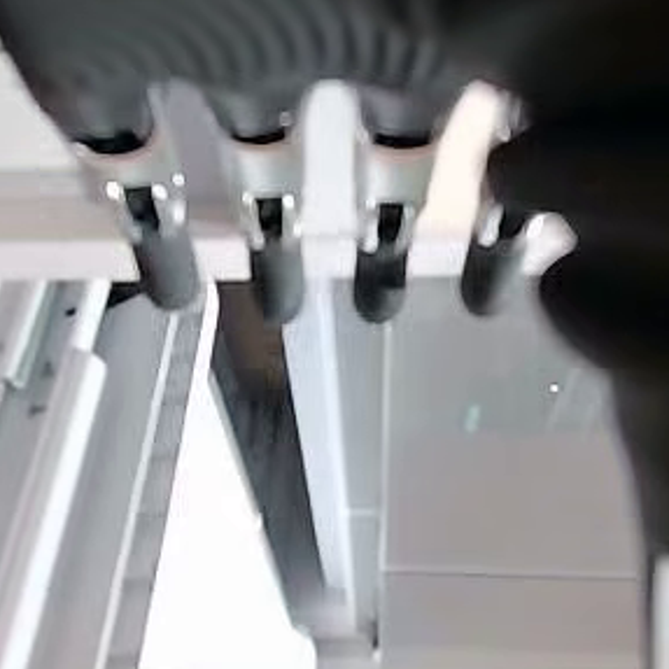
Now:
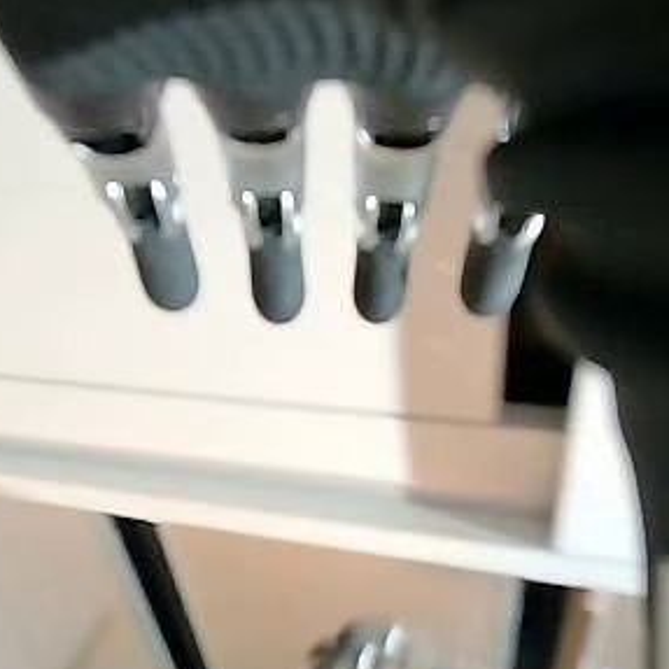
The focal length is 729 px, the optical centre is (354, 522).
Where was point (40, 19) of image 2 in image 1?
on the gripper
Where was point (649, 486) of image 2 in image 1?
on the gripper
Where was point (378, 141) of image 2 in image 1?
on the gripper
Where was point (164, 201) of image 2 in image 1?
on the gripper
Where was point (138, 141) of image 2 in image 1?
on the gripper
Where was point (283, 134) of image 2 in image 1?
on the gripper
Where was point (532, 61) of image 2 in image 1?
on the gripper
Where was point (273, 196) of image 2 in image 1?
on the gripper
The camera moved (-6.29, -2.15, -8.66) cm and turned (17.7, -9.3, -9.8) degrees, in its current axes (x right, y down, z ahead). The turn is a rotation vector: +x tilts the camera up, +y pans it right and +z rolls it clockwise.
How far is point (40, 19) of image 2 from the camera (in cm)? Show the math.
Same point in image 1: it moves with the camera, so can't triangulate
Depth: about 7.4 cm
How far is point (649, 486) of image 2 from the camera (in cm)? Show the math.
Same point in image 1: it moves with the camera, so can't triangulate
Depth: about 7.8 cm
